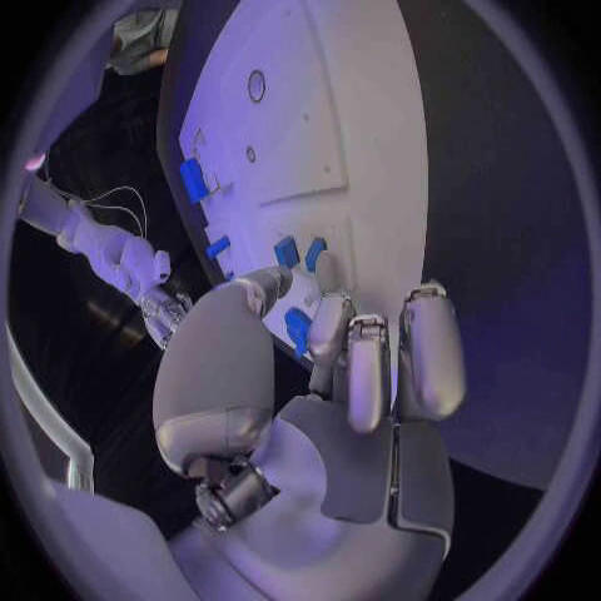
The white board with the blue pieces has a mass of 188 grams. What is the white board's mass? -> 188 grams
Which is the more distant of point (223, 244) and point (297, 257)? -> Point (223, 244).
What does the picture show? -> A fisheye view of a grey robotic hand reaching toward small blue pieces on a white surface, with another robot arm at the left.
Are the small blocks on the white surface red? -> No, they are blue.
Is the peg at (299, 331) out past 40 cm from the camera? -> No.
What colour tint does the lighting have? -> A purplish-blue tint.
